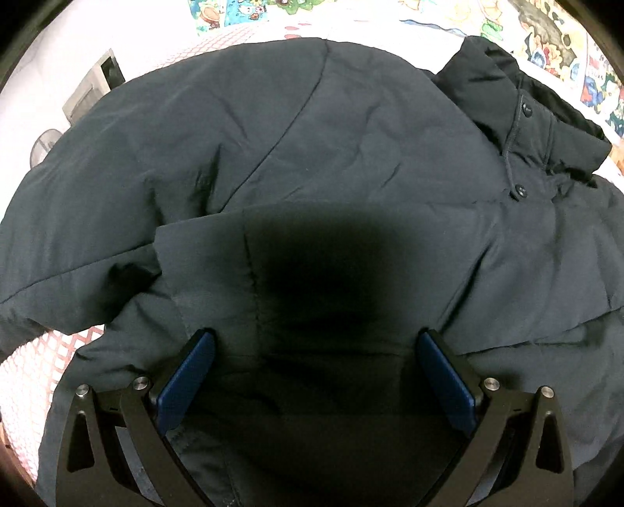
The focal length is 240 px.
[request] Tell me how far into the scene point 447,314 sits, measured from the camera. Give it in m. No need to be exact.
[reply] Somewhere near 0.11 metres.
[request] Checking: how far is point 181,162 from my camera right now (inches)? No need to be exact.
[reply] 4 inches or so.
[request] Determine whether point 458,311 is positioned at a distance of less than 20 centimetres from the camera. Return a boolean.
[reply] true
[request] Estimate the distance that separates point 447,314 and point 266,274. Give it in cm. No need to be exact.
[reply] Around 9 centimetres.
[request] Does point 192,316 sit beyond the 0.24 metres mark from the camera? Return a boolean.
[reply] false
